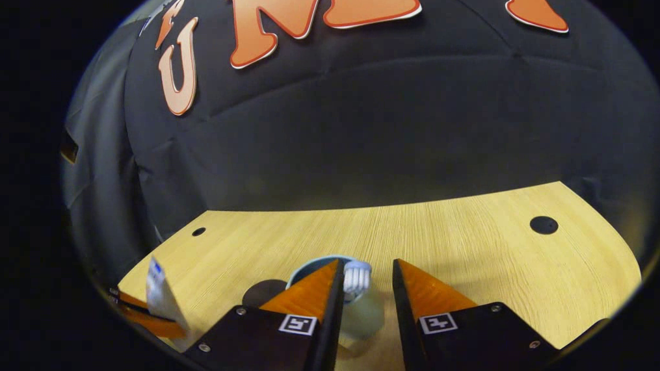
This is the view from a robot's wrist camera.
(1) How far from the camera would you say the spot at pixel <226, 296> is?
Solution: About 257 mm.
(2) Is the spot at pixel <320, 285> less than 60 mm out from the lens?
Solution: no
(3) So which is further, the spot at pixel <397, 285> or the spot at pixel <456, 289>?
Solution: The spot at pixel <456, 289> is the more distant one.
(4) Tell me which of the spot at pixel <473, 306> and the spot at pixel <255, 137> sits nearer to the lens.
Solution: The nearer one is the spot at pixel <473, 306>.
(5) distance camera the spot at pixel <456, 306>
Solution: 73 mm, roughly.
(6) How far is the spot at pixel <397, 285> located from the spot at pixel <255, 137>?
Solution: 394 mm or so.
